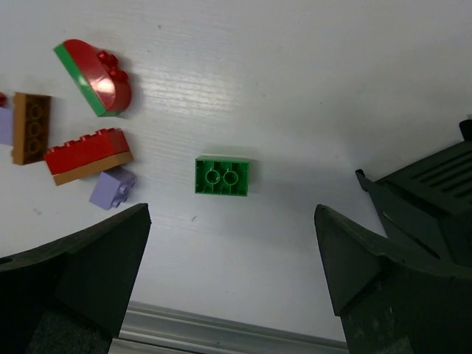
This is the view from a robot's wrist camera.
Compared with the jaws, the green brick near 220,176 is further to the left in the image.
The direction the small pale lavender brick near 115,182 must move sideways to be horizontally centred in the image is right.
